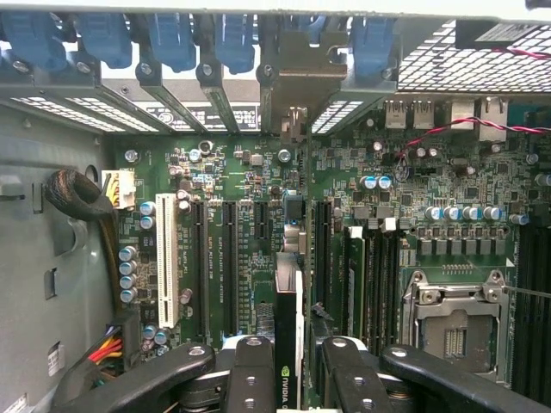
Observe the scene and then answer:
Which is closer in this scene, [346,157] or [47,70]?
[47,70]

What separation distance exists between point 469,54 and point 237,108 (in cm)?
9.9

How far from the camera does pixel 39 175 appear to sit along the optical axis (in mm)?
157

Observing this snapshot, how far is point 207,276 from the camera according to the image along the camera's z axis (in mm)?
226

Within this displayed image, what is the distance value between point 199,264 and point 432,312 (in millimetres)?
161

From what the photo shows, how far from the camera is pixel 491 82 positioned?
17.3 cm

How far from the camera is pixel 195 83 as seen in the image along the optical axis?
0.384 feet

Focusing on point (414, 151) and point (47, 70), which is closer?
point (47, 70)

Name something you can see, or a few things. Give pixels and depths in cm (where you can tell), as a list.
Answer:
- processor socket [455, 327]: 23.4 cm
- gpu [287, 301]
- green motherboard [250, 172]: 22.5 cm

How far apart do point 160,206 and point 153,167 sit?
2.8cm

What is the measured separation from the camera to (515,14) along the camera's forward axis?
76mm

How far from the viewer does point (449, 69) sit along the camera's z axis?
153 mm

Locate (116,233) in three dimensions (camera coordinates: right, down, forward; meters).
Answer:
(-0.103, 0.015, 0.220)

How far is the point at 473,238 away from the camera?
0.23 meters

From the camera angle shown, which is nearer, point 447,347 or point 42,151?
point 42,151

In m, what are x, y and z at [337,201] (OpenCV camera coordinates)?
(0.042, -0.006, 0.228)

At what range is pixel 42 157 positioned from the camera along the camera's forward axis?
0.16 metres

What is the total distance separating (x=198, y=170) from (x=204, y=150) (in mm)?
14
